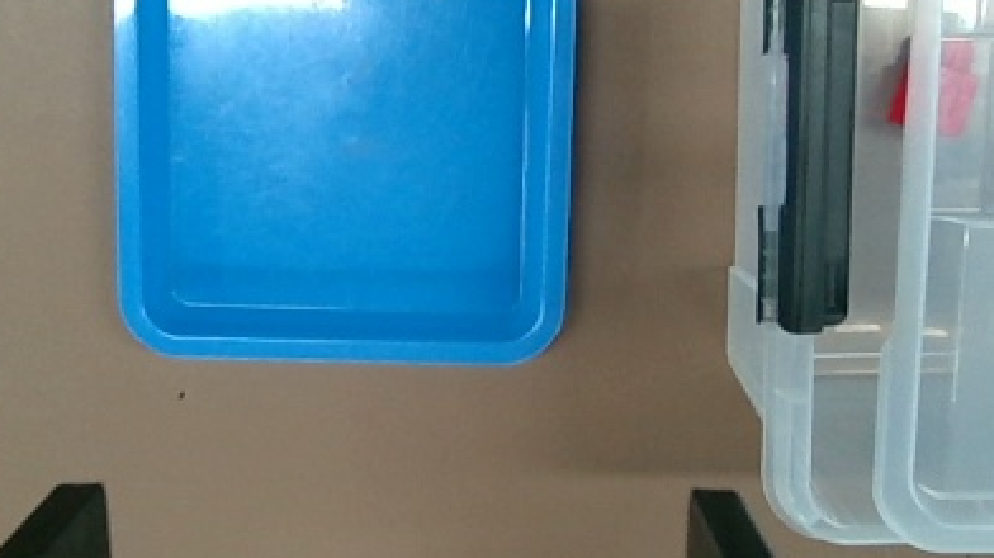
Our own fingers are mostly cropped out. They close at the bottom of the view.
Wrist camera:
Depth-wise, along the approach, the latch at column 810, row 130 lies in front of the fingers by 276 millimeters.
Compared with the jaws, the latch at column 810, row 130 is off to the right.
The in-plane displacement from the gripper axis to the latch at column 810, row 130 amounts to 165 millimeters to the right and 58 millimeters up.
